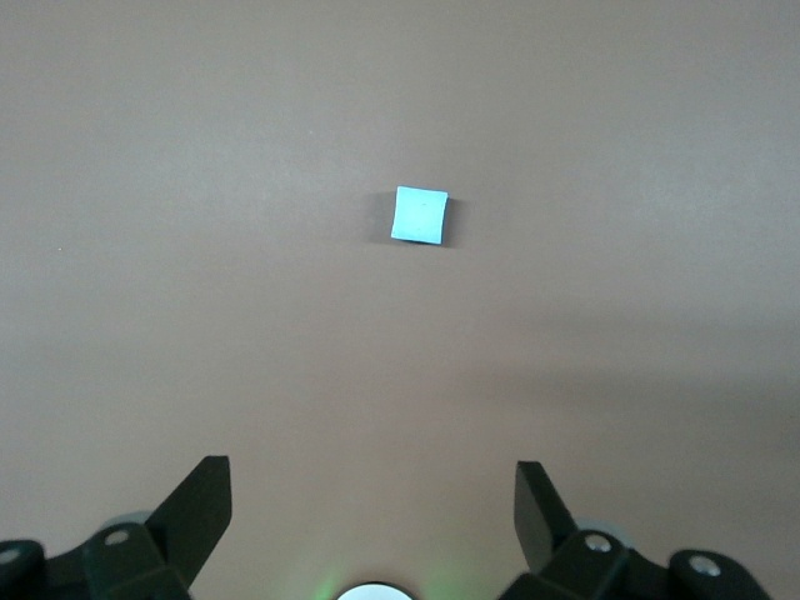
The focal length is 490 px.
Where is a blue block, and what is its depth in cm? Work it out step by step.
Location: (420, 206)
Endpoints: (416, 240), (422, 189)
Size in the image = sqrt((422 - 416)**2 + (240 - 189)**2) = 51 px
Physical size ~ 6.0 cm
Distance = focal length * physical size / size in the image = 490 * 6.0 / 51 = 57.6 cm
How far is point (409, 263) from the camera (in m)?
0.641
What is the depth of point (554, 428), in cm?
66.3
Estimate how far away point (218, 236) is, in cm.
64.8
